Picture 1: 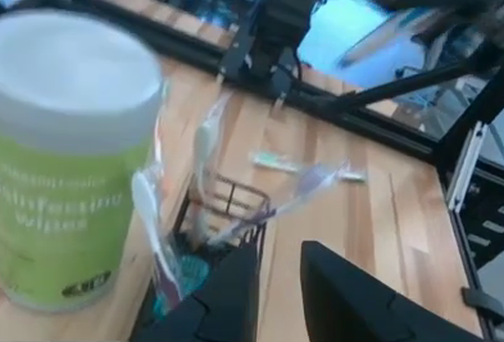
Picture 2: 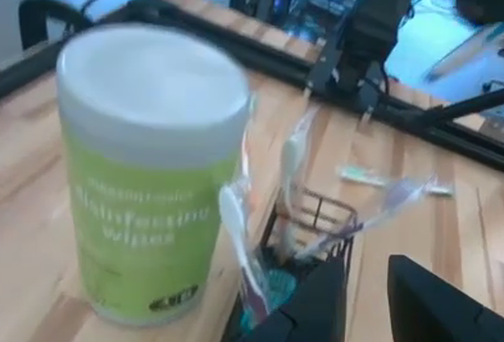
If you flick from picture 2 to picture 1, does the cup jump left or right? Left
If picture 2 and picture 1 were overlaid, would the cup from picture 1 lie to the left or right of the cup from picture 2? Left
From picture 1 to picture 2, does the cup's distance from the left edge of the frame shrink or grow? Grow
